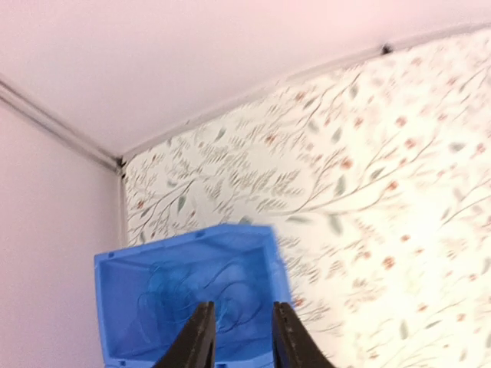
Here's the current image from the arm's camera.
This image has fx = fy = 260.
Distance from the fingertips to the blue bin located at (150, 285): 34.6 cm.
